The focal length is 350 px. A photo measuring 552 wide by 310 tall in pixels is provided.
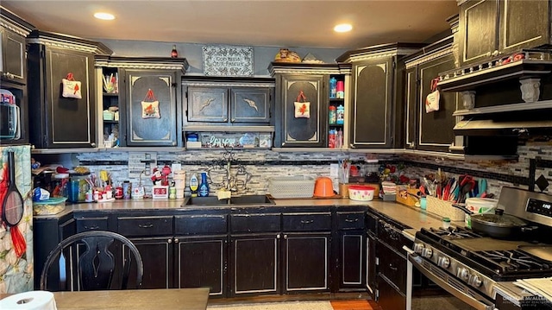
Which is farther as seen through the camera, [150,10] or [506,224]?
[150,10]

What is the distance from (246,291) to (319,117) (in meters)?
1.79

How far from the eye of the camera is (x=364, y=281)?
321 centimetres

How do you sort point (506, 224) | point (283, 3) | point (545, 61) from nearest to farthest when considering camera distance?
point (545, 61)
point (506, 224)
point (283, 3)

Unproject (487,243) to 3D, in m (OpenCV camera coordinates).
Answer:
(1.17, 0.49, 1.95)

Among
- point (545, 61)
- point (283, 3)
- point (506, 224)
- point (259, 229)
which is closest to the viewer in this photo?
point (545, 61)

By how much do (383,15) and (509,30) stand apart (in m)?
1.14

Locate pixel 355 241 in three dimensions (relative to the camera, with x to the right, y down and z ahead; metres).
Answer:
(0.74, 0.79, 3.24)

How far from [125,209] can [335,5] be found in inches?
93.6

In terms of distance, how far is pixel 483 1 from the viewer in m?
2.06

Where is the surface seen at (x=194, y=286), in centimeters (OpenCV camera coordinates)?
(-72, 116, 311)

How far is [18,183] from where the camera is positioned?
232cm

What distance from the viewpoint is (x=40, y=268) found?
2652 millimetres

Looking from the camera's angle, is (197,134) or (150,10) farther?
(197,134)

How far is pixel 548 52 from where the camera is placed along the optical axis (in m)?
1.60

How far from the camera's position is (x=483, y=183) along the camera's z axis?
8.60 ft

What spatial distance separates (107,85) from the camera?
3.30 metres

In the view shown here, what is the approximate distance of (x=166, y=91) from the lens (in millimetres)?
3320

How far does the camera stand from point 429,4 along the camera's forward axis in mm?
2602

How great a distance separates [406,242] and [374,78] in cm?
159

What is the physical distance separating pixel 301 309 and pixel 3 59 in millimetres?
2909

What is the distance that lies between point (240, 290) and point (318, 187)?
126 centimetres

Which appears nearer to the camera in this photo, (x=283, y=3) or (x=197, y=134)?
(x=283, y=3)
